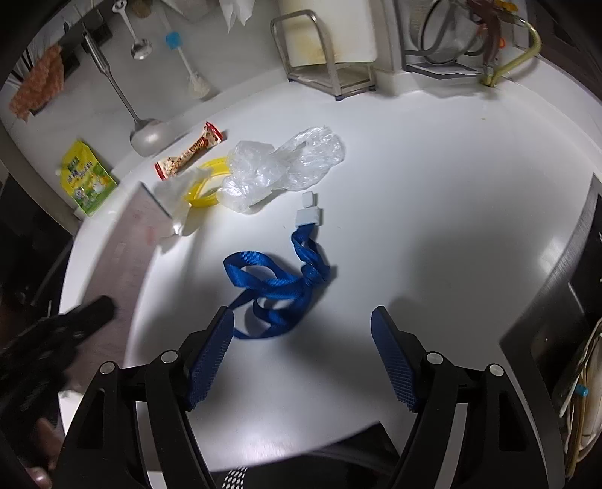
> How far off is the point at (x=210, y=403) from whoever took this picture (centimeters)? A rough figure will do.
Somewhere near 14 cm.
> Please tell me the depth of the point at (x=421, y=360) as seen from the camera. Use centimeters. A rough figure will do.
I'd say 7 cm.
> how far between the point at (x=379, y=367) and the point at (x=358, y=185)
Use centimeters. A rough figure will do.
Around 16 cm.
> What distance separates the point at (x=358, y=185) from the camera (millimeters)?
The point at (x=358, y=185) sits about 204 mm away.
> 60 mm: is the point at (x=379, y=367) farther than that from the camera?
Yes.
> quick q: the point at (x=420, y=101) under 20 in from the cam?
Yes.
